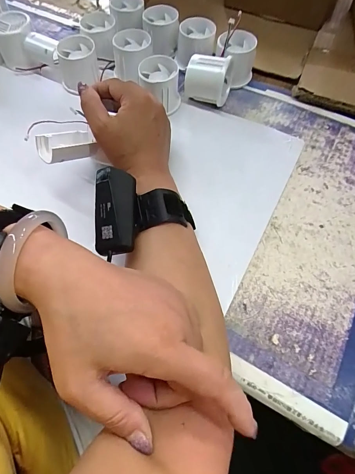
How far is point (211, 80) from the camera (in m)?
0.37
